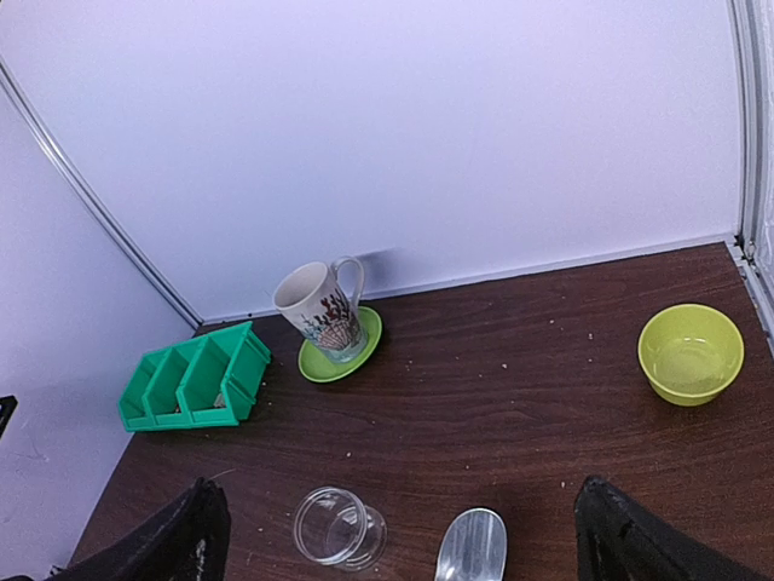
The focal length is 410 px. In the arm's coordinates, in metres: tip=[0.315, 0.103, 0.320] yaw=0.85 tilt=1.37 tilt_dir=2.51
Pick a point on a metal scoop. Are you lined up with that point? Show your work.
Metal scoop: pixel (474, 547)
Going straight down, the gripper lands: below the image
Error right in the image ≈ -0.045 m
Error up in the image ≈ 0.063 m
Image right, in the arm's axes = (cos(yaw), sin(yaw)) = (cos(0.85), sin(0.85)) = (0.660, 0.751)
Image up, in the arm's axes = (-sin(yaw), cos(yaw)) = (-0.751, 0.660)
Move = error right × image right + error up × image up = -0.045 × (0.660, 0.751) + 0.063 × (-0.751, 0.660) = (-0.077, 0.008) m
Target = tip + move = (0.315, 0.103) + (-0.077, 0.008) = (0.238, 0.111) m
Length of the move = √((-0.077)² + 0.008²) = 0.077 m
Lined up (within 0.02 m)? 0.077 ≥ 0.02, so no
